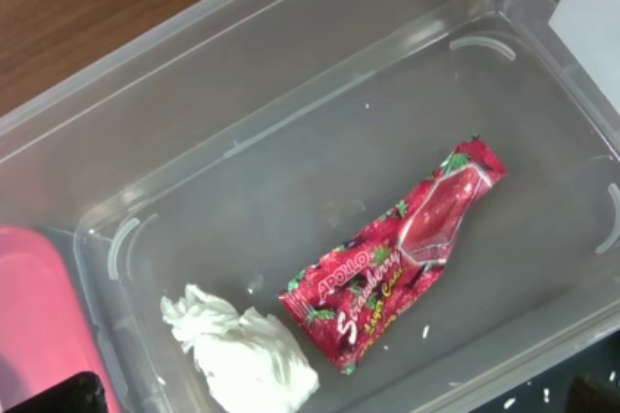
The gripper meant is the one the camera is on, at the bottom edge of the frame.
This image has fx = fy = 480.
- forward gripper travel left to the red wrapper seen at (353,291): 13.5 cm.
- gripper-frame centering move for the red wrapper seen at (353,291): 0.9 cm to the right, 6.3 cm down.
